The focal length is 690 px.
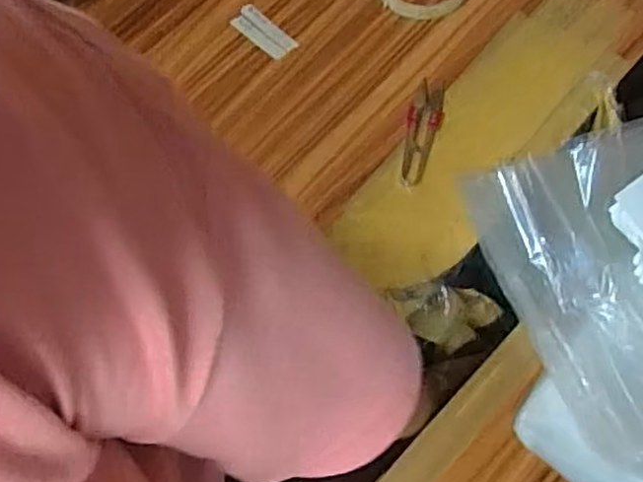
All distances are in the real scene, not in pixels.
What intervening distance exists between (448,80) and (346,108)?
0.305 feet

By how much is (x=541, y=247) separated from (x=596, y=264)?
39 mm

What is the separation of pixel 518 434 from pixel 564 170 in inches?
7.62

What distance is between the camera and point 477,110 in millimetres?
580

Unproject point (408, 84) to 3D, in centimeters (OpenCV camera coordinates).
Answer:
(7.5, -13.5, 59.1)

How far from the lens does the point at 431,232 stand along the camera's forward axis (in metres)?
0.54

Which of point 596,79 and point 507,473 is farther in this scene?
point 596,79

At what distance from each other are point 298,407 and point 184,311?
0.391 feet

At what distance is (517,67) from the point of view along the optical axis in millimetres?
595

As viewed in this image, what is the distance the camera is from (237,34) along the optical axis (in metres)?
0.62

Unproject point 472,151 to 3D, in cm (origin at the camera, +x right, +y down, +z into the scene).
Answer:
(12.4, -7.4, 56.3)

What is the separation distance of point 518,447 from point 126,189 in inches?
15.94

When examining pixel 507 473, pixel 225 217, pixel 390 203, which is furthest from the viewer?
pixel 390 203

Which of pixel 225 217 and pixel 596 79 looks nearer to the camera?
pixel 225 217

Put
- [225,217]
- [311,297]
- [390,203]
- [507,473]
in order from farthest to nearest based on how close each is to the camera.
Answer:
[390,203] → [507,473] → [311,297] → [225,217]

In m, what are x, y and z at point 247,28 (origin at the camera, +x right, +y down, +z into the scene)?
(-0.067, -0.192, 0.617)

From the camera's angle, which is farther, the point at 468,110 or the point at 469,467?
the point at 468,110

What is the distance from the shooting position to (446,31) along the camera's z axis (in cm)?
61.0

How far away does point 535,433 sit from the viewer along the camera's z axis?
1.561 feet

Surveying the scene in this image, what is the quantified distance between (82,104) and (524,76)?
1.710 feet

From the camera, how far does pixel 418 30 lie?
0.61 meters

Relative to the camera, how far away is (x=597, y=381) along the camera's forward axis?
1.574 feet

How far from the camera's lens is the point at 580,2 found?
62.1 cm
